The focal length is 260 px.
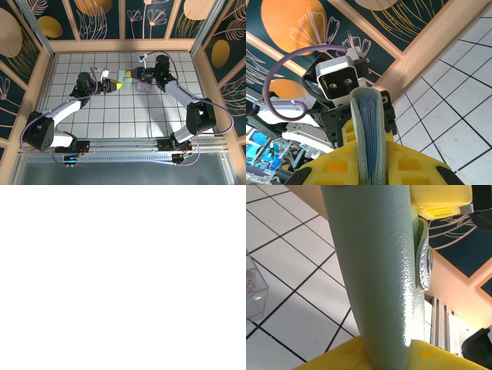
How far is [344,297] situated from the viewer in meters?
0.529

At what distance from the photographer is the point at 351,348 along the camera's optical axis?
85 millimetres

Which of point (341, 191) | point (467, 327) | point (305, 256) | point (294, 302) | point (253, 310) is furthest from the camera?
point (467, 327)

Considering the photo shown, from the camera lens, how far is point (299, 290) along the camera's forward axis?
0.469 meters

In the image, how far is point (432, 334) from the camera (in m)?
0.632

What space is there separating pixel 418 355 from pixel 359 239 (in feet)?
0.129

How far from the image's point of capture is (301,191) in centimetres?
74.2

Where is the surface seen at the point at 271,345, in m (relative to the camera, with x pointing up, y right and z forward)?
(-0.091, -0.131, 0.366)

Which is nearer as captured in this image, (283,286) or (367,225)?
(367,225)

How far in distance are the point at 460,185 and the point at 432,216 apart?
0.028 m

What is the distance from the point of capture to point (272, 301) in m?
0.416

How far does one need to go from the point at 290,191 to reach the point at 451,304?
0.561m

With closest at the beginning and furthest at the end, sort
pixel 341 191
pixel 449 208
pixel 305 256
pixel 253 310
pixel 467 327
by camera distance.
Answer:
1. pixel 341 191
2. pixel 449 208
3. pixel 253 310
4. pixel 305 256
5. pixel 467 327

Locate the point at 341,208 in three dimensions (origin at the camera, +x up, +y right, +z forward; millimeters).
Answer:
(17, -7, 63)

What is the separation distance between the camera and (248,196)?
56.2 centimetres

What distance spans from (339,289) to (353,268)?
1.555ft

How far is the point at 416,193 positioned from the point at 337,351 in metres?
0.061

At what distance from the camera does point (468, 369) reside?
2.78 inches

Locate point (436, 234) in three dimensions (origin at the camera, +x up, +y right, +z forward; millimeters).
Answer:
(119, 186, 708)

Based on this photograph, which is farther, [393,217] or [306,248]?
[306,248]

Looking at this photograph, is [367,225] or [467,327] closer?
[367,225]

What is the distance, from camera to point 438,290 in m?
0.778

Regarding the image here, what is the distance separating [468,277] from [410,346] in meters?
0.708
